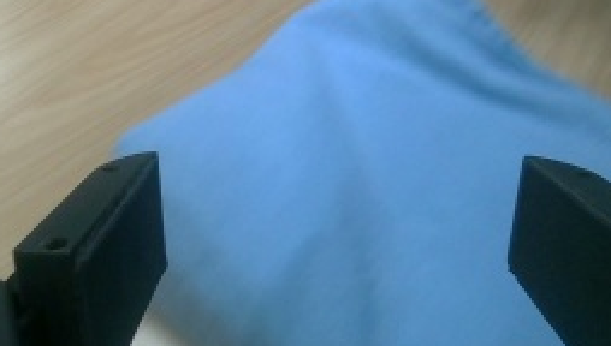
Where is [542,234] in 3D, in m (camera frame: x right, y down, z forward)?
(0.041, 0.011, 0.093)

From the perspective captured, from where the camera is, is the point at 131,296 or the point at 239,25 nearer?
the point at 131,296

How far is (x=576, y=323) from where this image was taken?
0.274ft

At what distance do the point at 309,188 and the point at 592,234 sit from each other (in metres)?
0.125

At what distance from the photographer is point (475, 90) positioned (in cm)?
23.2

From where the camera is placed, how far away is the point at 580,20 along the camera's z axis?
0.322m

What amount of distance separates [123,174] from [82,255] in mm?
26

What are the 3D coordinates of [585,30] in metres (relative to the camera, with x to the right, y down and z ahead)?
(0.169, -0.086, 0.317)

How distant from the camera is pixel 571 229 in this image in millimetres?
85

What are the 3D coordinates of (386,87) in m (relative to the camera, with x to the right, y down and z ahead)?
(0.035, -0.037, 0.226)

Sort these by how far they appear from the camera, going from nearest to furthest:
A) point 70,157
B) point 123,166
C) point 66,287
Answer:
1. point 66,287
2. point 123,166
3. point 70,157

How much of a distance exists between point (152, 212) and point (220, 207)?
96 millimetres

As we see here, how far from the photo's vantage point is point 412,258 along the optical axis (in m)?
0.187

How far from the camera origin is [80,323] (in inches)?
2.70

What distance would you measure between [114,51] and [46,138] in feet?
0.201

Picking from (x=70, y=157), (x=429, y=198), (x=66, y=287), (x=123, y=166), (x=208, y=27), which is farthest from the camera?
(x=208, y=27)

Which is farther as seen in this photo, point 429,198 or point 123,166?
point 429,198

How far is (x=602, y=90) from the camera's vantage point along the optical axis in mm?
286

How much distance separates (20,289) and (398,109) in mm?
177

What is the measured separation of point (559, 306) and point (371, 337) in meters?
0.093

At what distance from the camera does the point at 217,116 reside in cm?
21.4

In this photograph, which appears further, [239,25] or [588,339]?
[239,25]

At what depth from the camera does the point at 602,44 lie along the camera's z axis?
0.310 meters
